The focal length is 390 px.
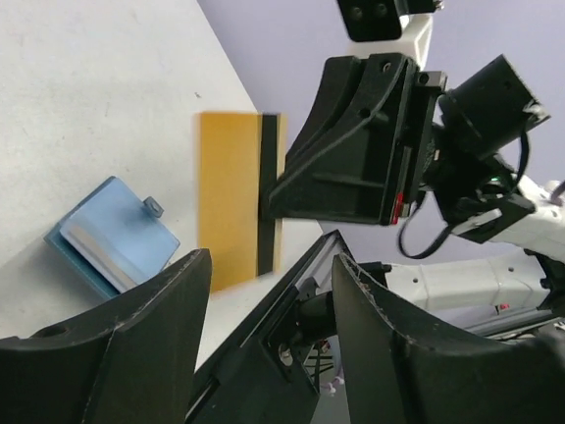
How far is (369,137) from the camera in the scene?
0.748ft

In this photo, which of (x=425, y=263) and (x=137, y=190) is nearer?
(x=137, y=190)

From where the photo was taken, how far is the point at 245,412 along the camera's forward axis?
1.359 feet

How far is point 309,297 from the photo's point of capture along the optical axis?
0.570 m

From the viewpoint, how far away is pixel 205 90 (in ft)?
2.107

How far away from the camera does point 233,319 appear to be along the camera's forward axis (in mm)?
465

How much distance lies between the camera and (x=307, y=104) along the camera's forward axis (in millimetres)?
788

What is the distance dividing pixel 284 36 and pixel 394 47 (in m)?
0.577

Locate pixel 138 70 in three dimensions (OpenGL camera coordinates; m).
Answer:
(-0.193, 0.190, -0.517)

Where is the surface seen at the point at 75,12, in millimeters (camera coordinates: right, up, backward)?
(-249, 240, -461)

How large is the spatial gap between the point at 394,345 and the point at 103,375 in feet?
0.164

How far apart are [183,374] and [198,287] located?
28 millimetres

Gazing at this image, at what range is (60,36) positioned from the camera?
0.426m

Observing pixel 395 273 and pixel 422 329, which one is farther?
pixel 395 273

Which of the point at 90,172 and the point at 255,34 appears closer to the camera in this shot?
the point at 90,172

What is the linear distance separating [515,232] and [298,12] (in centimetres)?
59.0

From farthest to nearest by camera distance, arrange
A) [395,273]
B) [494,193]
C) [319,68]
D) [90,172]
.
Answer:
[319,68]
[395,273]
[90,172]
[494,193]

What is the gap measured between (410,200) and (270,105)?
62.8cm

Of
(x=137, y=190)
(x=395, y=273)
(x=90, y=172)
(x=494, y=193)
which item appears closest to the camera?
(x=494, y=193)

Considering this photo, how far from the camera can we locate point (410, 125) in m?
0.236

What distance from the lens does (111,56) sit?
48.3 centimetres

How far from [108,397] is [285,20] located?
0.804 m

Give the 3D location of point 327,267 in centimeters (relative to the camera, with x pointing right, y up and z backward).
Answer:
(8.3, -10.3, -71.6)
